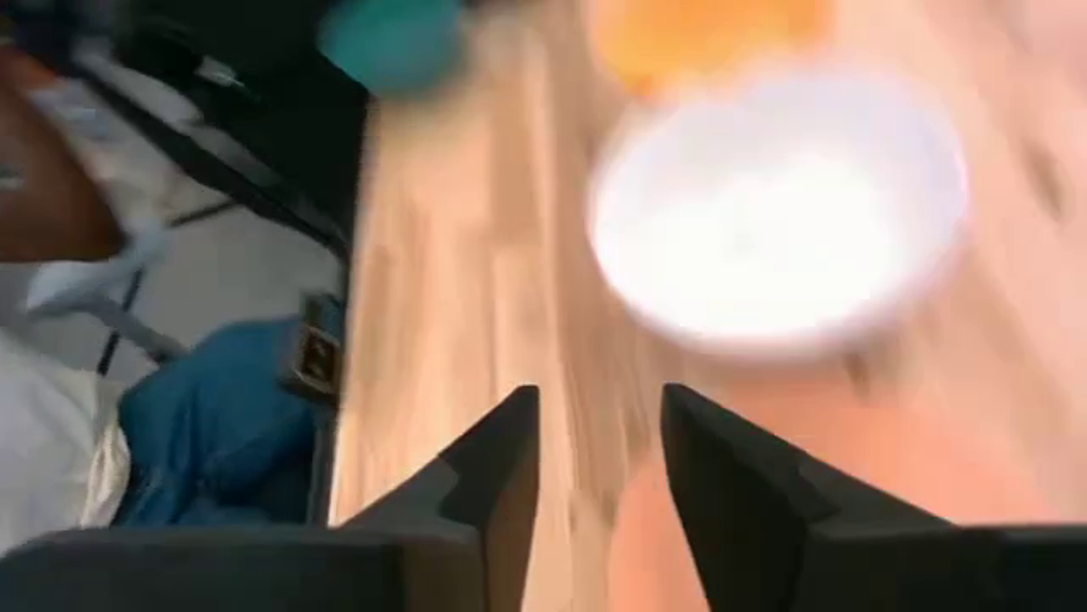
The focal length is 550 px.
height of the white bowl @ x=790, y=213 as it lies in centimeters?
9.2 cm
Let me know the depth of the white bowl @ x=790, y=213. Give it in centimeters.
33.6 cm
